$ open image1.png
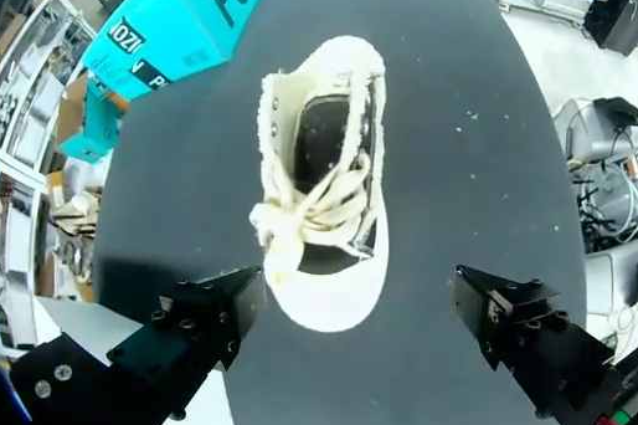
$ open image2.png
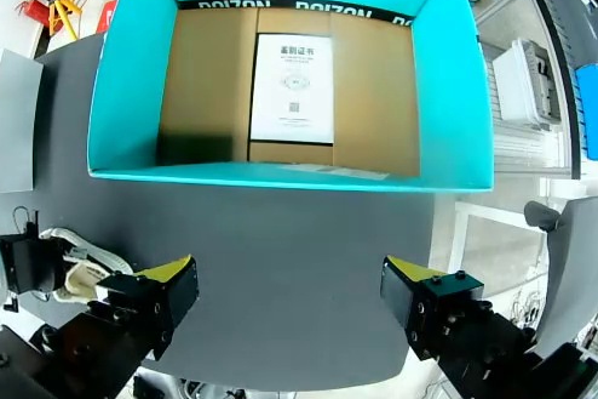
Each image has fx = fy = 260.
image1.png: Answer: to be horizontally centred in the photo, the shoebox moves right.
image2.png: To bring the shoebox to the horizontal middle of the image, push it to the left.
